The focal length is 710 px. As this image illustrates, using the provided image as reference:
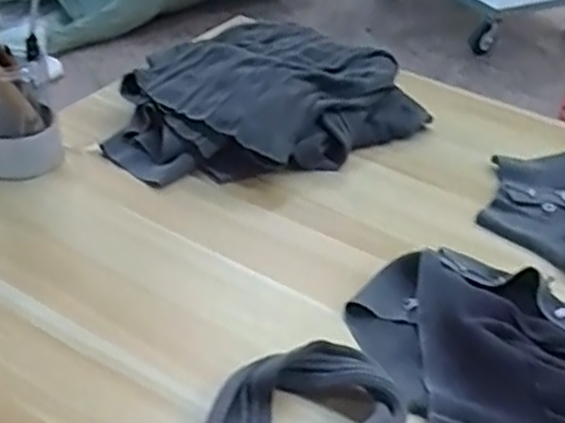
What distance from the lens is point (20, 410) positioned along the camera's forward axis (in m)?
0.49

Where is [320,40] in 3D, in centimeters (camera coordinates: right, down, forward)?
(4.7, -21.3, 88.0)

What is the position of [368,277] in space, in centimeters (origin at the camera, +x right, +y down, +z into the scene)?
(7.4, 5.7, 61.0)

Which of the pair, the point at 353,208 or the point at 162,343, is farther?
the point at 353,208

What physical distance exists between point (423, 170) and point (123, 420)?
450 mm

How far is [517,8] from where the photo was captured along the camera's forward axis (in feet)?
8.46

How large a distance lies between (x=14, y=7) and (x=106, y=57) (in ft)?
1.15

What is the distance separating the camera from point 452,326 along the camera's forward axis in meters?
0.54

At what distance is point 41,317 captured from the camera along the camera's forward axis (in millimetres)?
559

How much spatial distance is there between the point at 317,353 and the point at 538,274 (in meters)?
0.20

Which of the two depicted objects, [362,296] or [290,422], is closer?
[290,422]

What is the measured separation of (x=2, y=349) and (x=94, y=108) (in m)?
0.35

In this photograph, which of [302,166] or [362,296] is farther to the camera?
[302,166]

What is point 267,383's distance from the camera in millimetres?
504

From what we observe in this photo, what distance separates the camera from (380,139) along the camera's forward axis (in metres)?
0.79

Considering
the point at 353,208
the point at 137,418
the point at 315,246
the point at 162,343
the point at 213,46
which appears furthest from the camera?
the point at 213,46

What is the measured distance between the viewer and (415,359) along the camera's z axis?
550 millimetres

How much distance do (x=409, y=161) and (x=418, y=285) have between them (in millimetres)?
244

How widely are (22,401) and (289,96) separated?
397 mm

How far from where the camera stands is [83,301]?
0.58 meters

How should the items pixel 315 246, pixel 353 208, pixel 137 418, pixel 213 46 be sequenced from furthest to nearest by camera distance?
pixel 213 46
pixel 353 208
pixel 315 246
pixel 137 418

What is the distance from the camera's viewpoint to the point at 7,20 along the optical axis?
2454 mm

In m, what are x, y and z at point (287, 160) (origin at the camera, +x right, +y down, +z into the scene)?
(0.005, -0.051, 0.718)
